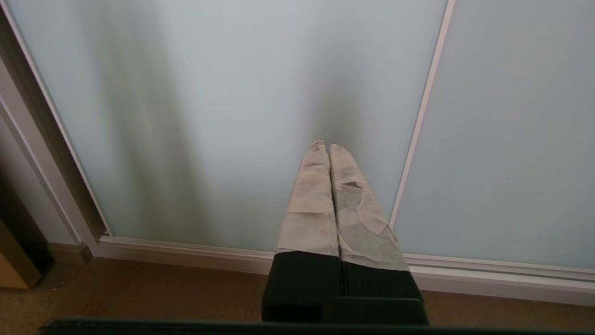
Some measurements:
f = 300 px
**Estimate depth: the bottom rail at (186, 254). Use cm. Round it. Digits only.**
93

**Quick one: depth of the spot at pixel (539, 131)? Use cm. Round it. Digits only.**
60

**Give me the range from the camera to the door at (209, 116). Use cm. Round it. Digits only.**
66

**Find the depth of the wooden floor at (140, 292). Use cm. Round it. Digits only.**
89

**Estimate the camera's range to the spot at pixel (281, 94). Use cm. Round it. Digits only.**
61

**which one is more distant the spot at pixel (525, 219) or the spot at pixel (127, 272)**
spot at pixel (127, 272)

